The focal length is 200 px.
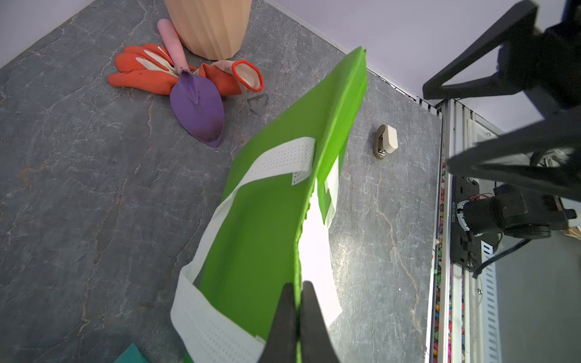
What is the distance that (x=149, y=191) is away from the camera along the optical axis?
0.887 feet

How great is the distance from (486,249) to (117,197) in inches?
26.16

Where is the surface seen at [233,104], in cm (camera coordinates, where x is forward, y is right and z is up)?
(34.8, -10.1, 11.9)

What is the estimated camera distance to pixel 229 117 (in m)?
0.338

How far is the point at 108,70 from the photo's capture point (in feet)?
0.981

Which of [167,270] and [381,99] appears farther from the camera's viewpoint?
[381,99]

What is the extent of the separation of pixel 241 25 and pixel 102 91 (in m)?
0.220

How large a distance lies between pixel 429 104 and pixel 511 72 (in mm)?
465

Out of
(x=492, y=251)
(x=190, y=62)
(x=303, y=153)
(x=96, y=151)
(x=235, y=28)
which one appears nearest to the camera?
(x=303, y=153)

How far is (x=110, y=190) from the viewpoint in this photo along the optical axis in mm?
257

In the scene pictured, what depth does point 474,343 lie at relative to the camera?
1.178ft

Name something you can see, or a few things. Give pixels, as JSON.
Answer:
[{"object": "receipt", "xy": [317, 252]}, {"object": "green bag", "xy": [260, 227]}]

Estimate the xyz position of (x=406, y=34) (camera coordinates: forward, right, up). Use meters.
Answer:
(0.455, 0.254, 0.304)

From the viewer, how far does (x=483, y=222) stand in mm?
380

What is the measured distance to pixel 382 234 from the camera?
363 millimetres

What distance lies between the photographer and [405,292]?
0.345 m

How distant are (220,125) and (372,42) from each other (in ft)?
1.359

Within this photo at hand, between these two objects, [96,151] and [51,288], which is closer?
[51,288]
